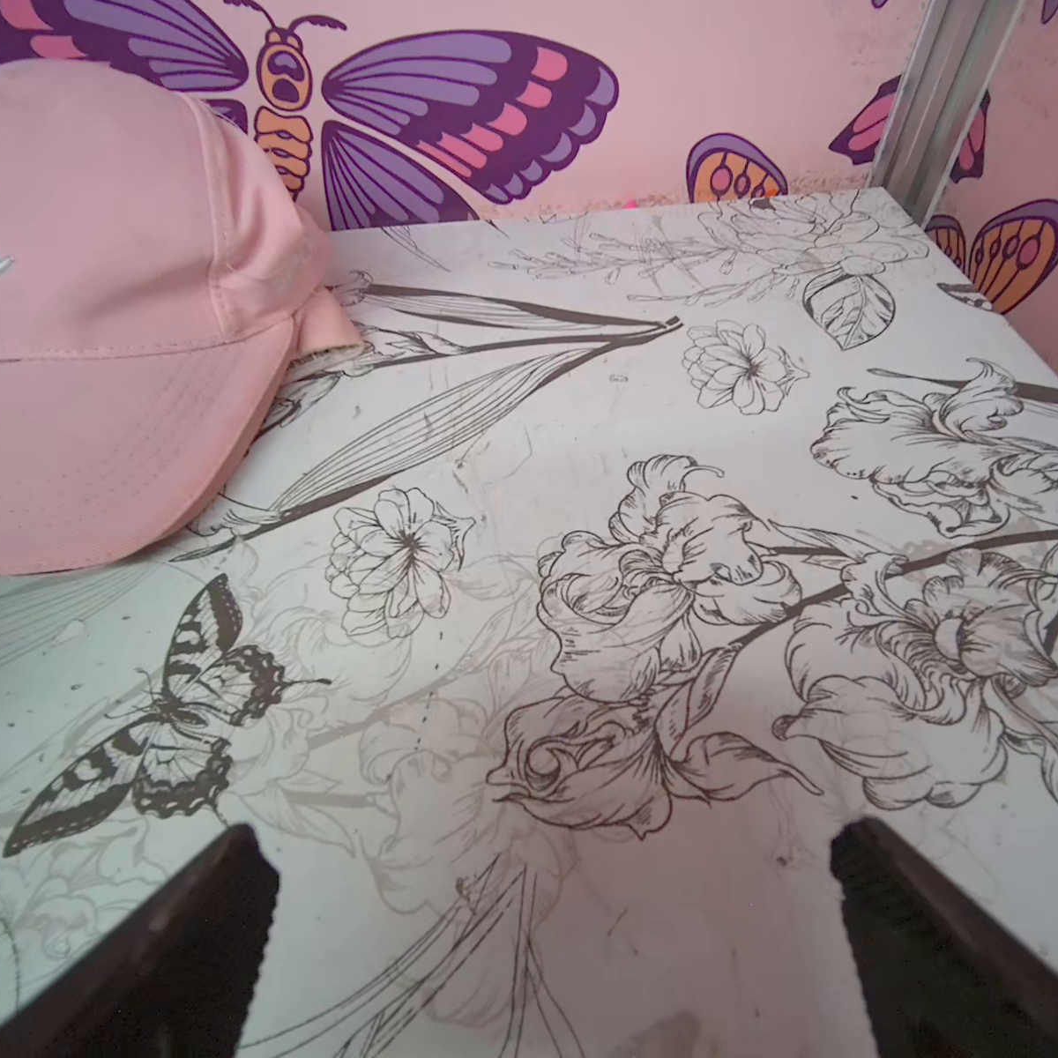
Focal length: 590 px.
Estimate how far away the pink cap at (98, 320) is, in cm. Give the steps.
Real size ~ 17.8 cm
Opposite edges: (8, 573), (179, 96)
Apparent size = sqrt((179 - 8)**2 + (573 - 96)**2) = 507 px
Depth = focal length * real size / apparent size = 590 * 17.8 / 507 = 20.7 cm
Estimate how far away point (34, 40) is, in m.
0.327
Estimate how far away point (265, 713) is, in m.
0.190
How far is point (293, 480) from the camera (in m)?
0.250
